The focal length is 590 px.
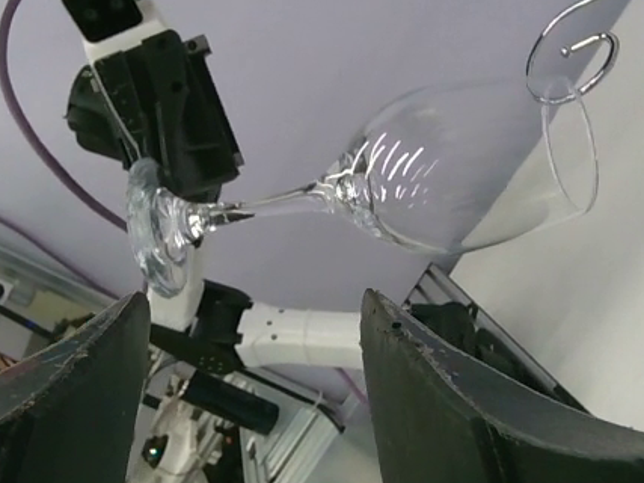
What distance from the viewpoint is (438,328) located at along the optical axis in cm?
63.3

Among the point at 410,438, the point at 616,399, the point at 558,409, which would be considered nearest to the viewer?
the point at 558,409

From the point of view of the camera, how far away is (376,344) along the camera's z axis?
13.4cm

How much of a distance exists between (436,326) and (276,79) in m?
0.423

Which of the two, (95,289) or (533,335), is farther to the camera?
(95,289)

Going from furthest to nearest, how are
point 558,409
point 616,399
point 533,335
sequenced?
point 533,335 > point 616,399 > point 558,409

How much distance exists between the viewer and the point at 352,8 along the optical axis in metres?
0.828

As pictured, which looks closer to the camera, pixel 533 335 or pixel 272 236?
pixel 533 335

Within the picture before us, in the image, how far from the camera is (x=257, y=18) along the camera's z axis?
2.650ft

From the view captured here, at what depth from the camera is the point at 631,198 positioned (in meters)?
0.675

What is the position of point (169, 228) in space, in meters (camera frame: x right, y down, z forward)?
(-0.072, -0.006, 0.276)

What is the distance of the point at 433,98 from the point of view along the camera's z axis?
259mm

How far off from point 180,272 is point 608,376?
0.480m

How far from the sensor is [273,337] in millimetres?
673

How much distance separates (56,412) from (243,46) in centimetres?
79.8

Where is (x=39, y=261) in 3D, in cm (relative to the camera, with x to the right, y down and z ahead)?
(-42.2, 3.1, 85.2)

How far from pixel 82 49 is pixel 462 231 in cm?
68.4

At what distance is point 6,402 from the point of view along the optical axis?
0.250 ft

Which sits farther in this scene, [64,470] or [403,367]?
[403,367]

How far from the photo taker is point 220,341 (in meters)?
0.681

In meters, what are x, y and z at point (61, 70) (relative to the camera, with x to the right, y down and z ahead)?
(-0.355, -0.233, 0.767)

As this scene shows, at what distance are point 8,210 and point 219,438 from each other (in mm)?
862

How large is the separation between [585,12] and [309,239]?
52.9 cm
